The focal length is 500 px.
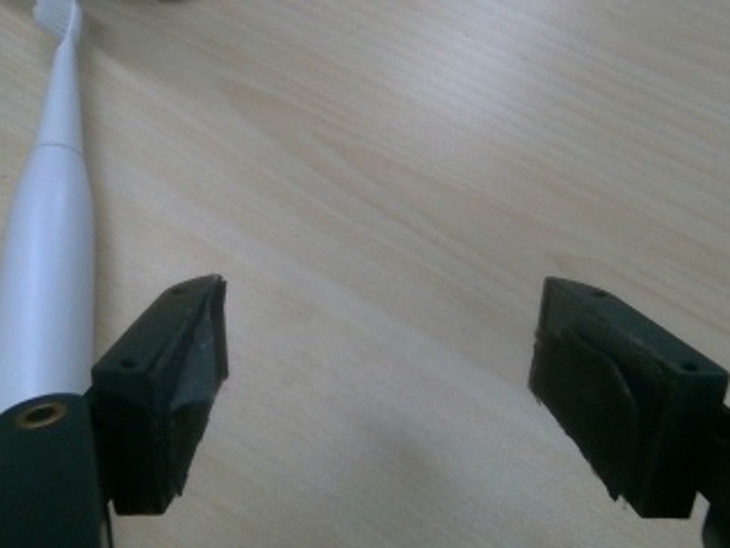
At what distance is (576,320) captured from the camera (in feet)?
0.287

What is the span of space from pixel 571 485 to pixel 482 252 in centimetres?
8.0

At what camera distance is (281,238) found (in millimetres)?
172

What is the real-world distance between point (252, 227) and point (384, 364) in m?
0.065

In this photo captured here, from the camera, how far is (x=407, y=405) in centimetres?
15.4

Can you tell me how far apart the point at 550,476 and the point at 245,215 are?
12.9cm

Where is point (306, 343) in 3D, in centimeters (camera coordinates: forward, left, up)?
(15.7, 1.9, -2.2)

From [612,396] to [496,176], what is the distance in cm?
13.5

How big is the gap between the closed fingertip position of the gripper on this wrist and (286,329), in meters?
0.054

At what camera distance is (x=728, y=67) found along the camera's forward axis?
10.01 inches

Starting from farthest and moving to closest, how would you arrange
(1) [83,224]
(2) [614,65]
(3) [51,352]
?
(2) [614,65], (1) [83,224], (3) [51,352]

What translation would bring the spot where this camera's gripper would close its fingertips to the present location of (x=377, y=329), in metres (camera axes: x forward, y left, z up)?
(0.051, -0.002, -0.012)

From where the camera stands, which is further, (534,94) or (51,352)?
(534,94)

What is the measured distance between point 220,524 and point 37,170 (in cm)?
11.7

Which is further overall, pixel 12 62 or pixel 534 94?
pixel 534 94

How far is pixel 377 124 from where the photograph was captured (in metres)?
0.201

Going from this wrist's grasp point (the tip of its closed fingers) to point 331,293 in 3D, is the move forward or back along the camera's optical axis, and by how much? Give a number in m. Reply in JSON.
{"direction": "forward", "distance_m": 0.053}

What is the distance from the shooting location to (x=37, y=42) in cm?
19.2

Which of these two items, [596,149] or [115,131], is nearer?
[115,131]

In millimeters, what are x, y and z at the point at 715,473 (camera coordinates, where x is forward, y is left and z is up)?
(70, -47, -27)

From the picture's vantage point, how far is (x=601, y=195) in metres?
0.205

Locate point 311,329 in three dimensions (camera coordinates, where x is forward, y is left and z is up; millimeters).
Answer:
(159, 17, -18)

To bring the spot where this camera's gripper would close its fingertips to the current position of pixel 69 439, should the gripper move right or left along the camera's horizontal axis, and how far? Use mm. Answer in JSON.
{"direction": "left", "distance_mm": 37}

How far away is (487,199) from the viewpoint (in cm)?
19.4

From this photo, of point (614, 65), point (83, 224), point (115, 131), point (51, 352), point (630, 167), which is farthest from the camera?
point (614, 65)

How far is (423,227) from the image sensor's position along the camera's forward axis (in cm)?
18.4

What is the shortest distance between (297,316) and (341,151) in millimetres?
70
